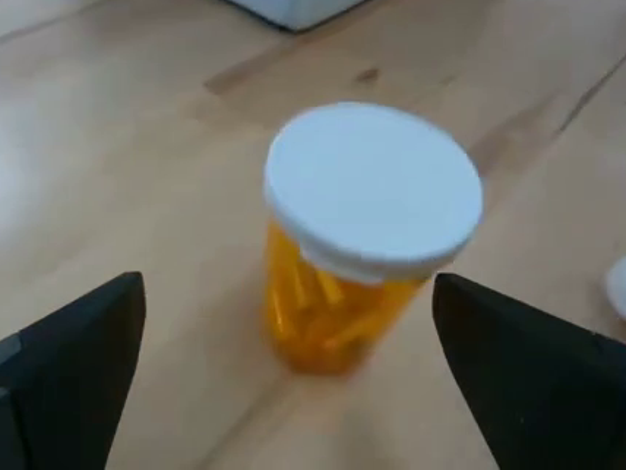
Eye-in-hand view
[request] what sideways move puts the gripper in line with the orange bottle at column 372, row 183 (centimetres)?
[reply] right: 1.5 cm
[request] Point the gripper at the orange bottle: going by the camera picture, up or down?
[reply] up
